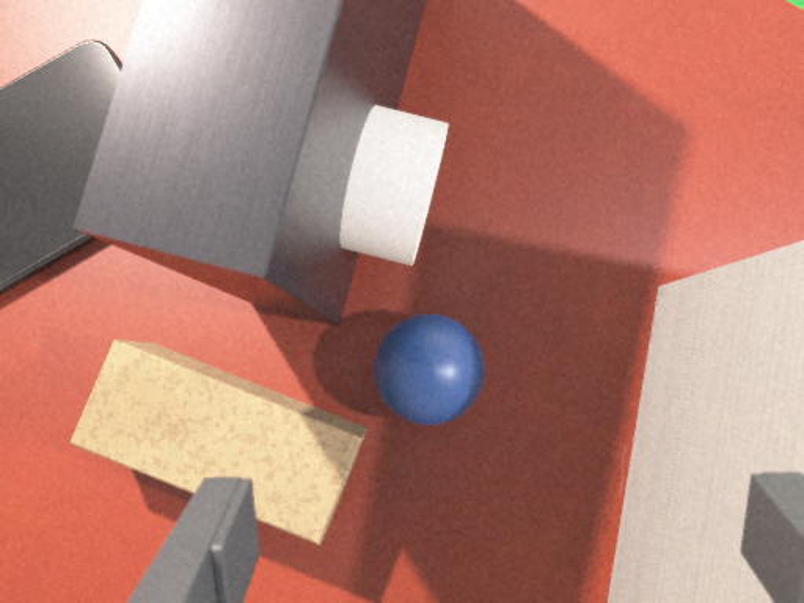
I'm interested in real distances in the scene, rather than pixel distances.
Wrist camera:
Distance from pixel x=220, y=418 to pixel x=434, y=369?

roughly 0.07 meters

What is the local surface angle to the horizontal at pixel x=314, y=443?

roughly 0°

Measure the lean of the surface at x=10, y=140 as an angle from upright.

roughly 90°

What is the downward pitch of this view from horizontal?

roughly 85°

